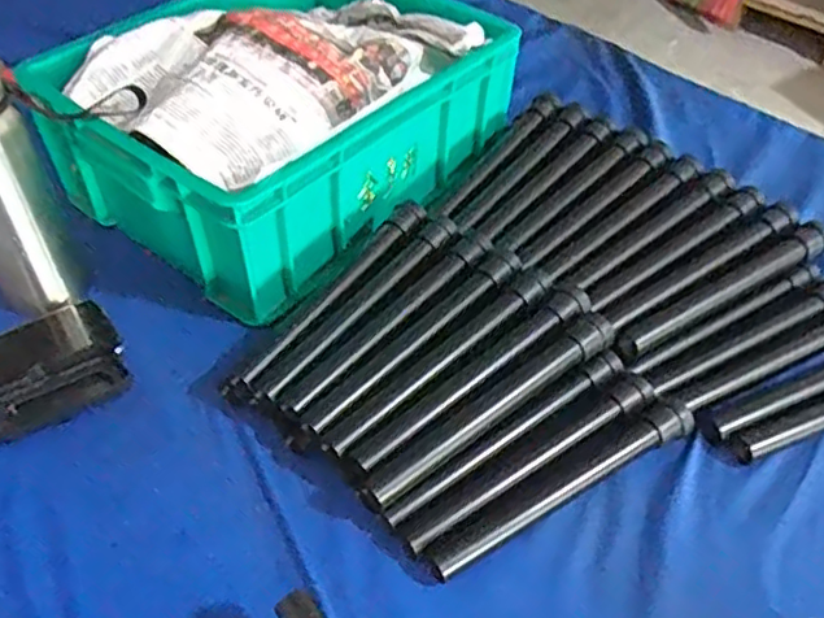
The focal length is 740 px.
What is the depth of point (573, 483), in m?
0.555
